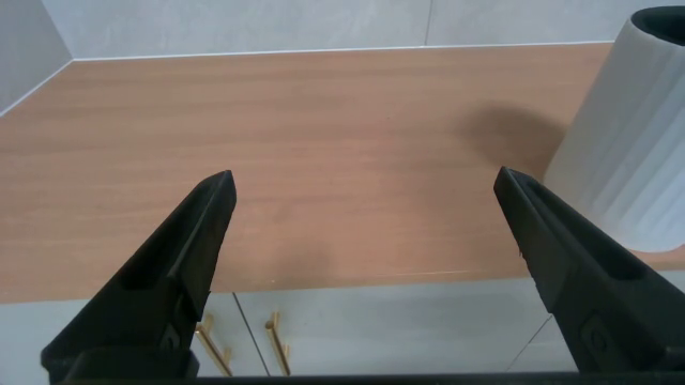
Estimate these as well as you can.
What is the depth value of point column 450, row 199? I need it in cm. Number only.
39.1
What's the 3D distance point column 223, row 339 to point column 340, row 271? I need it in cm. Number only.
20.6
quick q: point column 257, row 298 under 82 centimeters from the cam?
Yes.
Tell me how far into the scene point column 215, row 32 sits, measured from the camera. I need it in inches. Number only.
26.7
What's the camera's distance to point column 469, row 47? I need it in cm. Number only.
72.2
